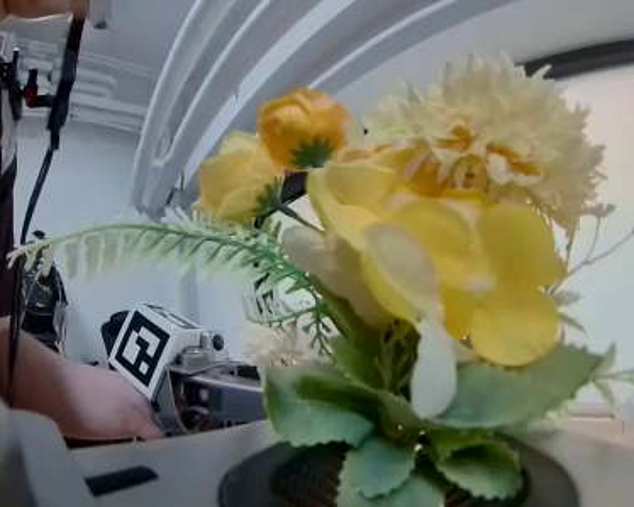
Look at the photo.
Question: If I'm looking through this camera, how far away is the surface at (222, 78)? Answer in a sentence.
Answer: The surface at (222, 78) sits about 105 cm away.

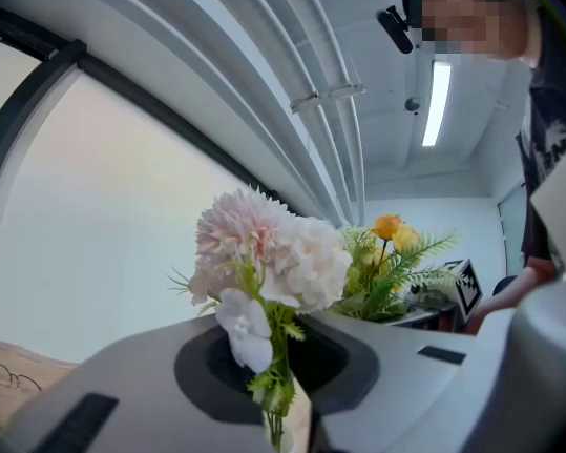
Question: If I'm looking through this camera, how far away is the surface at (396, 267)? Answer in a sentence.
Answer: The surface at (396, 267) sits about 16 cm away.

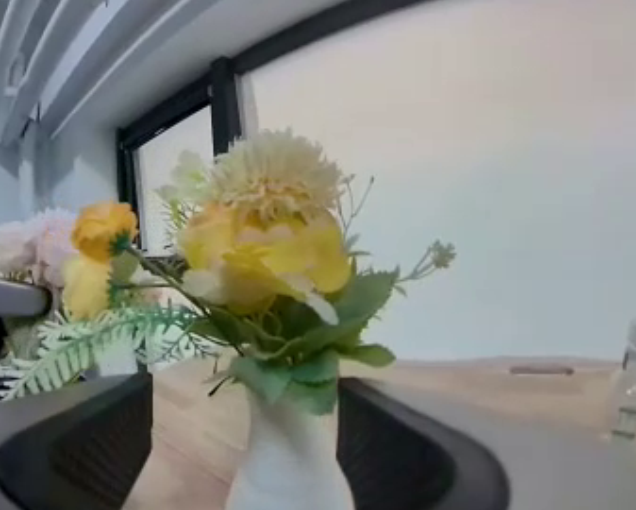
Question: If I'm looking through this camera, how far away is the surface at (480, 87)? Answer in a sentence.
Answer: The surface at (480, 87) sits about 76 cm away.

